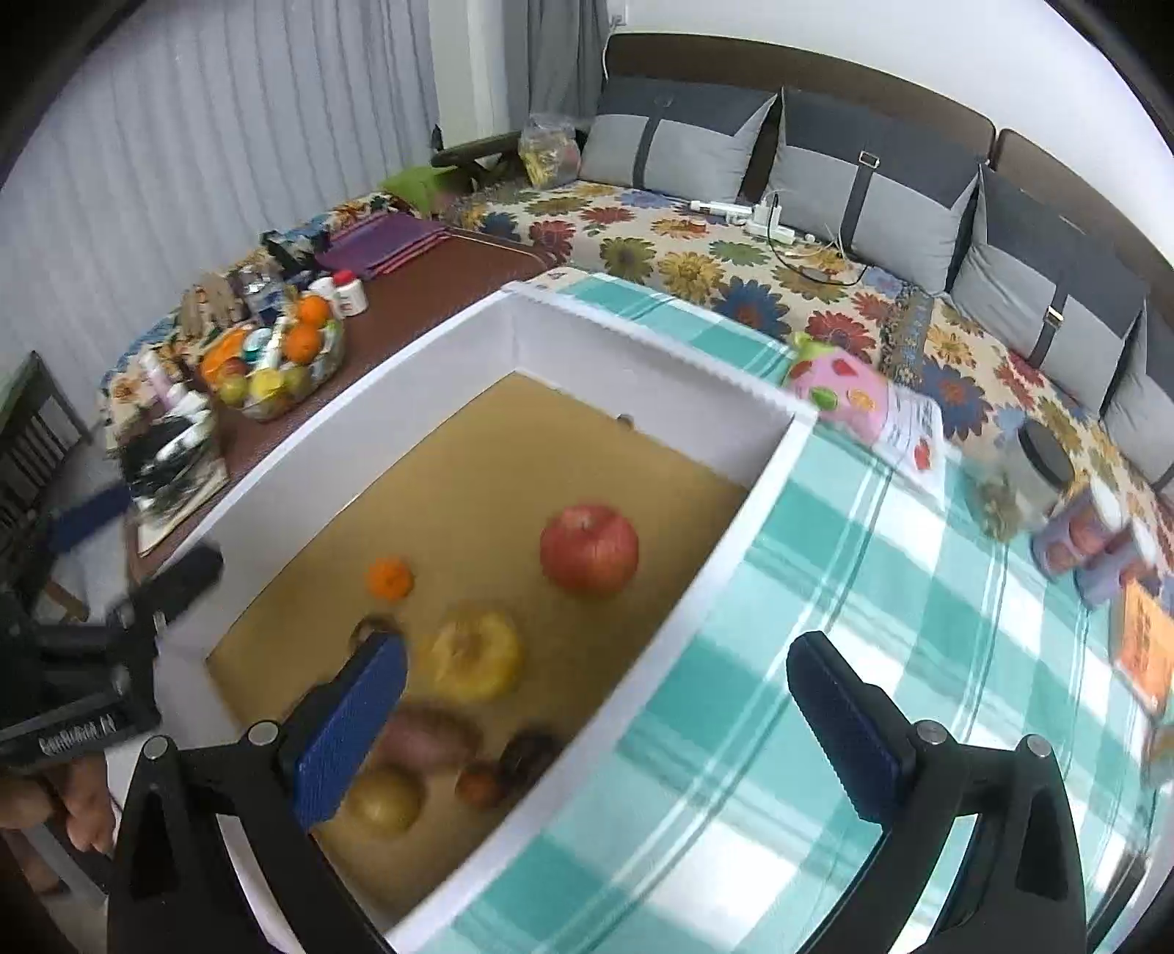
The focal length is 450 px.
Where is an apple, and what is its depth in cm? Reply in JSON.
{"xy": [589, 547], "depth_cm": 28.9}
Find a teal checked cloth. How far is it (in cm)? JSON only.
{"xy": [881, 588], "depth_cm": 32.5}
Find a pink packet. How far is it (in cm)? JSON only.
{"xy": [859, 400], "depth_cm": 39.1}
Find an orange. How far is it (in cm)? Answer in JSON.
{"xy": [389, 578], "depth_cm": 31.6}
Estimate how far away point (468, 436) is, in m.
0.416
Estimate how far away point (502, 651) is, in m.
0.258
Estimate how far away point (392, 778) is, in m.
0.222
